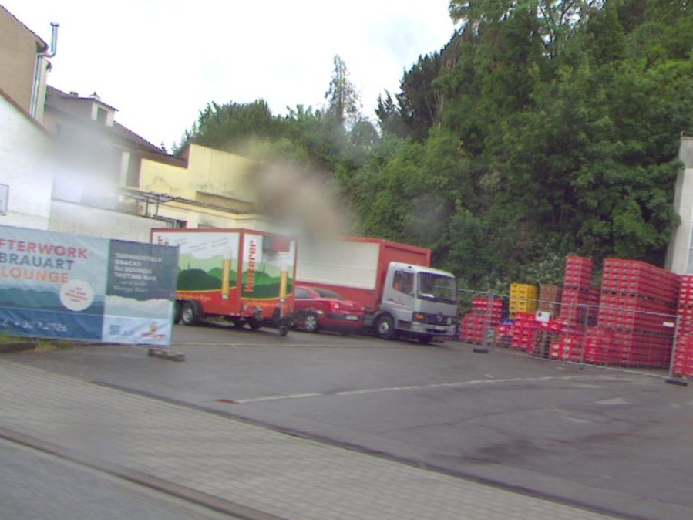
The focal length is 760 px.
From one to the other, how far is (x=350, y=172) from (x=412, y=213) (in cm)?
1130

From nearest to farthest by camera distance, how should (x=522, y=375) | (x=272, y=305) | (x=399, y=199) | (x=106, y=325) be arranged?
(x=106, y=325)
(x=522, y=375)
(x=272, y=305)
(x=399, y=199)

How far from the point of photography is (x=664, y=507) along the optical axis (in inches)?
263

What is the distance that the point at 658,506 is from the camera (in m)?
6.73

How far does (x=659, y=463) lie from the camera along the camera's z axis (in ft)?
28.1

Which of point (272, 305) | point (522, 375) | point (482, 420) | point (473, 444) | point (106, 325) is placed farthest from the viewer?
point (272, 305)

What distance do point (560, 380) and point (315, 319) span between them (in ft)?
27.2

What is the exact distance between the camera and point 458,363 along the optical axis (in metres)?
19.8

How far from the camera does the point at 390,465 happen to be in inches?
303

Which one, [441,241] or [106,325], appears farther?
[441,241]

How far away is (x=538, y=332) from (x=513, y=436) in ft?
61.7

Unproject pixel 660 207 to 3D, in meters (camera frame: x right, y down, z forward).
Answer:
(15.01, -2.55, 35.06)

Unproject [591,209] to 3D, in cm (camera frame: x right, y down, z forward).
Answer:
(1266, -258, 3834)

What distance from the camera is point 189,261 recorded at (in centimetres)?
2254

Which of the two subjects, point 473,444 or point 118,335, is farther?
point 118,335

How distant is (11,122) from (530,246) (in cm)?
2417

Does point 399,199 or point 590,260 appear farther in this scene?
point 399,199

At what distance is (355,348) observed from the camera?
20.6 meters

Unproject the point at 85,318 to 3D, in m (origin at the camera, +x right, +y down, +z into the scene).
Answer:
(-4.54, 1.03, 14.36)

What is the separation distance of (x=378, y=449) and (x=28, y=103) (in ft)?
134

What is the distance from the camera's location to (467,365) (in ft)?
65.6

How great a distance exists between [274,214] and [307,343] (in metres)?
33.4

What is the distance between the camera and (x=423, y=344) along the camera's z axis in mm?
25190
